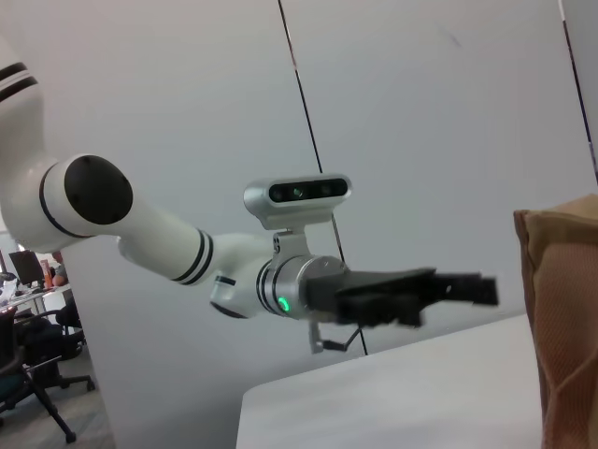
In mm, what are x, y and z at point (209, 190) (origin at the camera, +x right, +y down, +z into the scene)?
(-145, -54, 859)

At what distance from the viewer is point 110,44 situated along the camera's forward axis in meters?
0.831

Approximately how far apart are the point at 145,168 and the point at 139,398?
1.152ft

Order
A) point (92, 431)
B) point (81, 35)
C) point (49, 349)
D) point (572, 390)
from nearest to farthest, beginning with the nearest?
point (572, 390) → point (81, 35) → point (92, 431) → point (49, 349)

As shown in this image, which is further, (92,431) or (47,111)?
(92,431)

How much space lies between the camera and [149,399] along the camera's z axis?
87.7cm

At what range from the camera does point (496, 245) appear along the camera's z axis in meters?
0.896

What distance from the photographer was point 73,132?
0.838m

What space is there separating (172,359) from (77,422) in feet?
8.679

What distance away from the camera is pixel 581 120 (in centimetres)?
88.8

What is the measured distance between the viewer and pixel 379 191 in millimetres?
877

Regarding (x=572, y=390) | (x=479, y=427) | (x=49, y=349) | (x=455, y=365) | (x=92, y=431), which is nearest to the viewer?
(x=572, y=390)

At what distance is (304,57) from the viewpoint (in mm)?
852

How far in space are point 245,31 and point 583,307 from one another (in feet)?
2.283

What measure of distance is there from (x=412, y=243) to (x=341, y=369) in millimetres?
225

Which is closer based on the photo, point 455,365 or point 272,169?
point 455,365

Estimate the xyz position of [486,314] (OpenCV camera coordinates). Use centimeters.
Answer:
(28.7, 14.1, 90.2)

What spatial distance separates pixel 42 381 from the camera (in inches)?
151.87

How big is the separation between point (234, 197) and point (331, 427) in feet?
1.230

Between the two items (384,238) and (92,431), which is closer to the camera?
(384,238)

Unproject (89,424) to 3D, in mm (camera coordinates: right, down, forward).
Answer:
(-1155, 1060, 3054)

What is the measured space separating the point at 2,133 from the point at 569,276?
40.2cm

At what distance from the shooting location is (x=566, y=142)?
0.889 m
